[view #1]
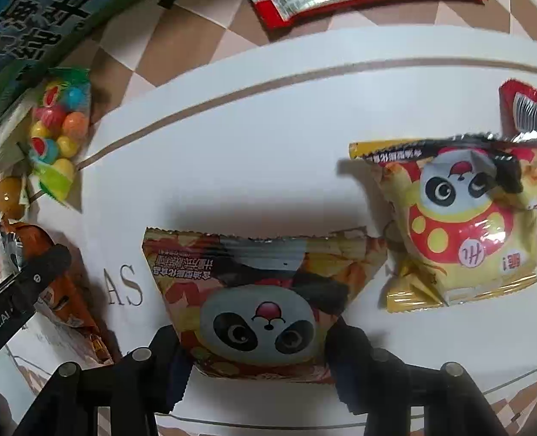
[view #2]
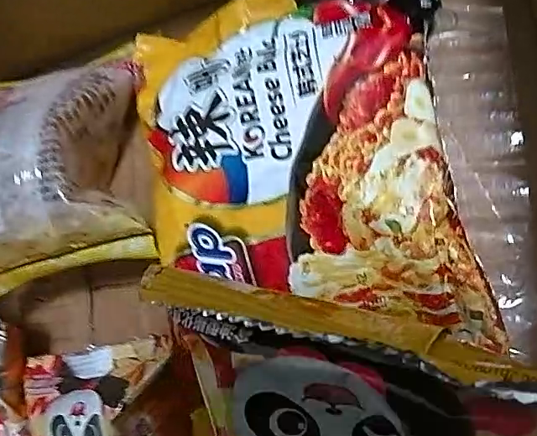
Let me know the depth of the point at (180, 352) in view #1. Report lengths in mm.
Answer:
78
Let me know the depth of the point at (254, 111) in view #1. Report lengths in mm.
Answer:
96
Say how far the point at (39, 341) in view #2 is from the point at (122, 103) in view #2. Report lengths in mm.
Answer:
121
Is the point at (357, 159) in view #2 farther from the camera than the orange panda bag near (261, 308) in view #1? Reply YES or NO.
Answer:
YES.
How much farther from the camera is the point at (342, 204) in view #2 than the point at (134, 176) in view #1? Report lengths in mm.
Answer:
32
